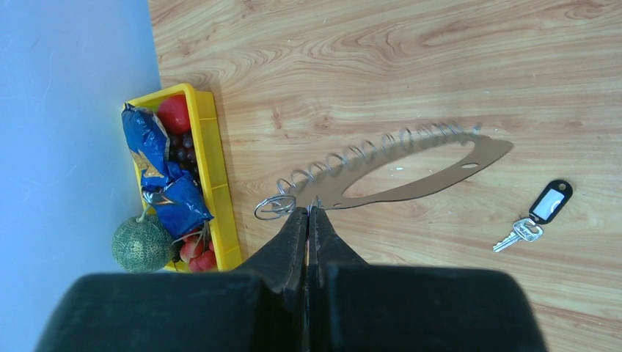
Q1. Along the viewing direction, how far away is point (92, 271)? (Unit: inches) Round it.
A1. 25 inches.

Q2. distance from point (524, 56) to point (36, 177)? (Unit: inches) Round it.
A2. 30 inches.

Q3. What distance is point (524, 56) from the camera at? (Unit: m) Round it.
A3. 0.30 meters.

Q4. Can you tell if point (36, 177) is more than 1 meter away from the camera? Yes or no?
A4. No.

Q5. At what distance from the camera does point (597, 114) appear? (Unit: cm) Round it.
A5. 28 centimeters.

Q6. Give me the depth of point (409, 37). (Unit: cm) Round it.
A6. 36 centimeters.

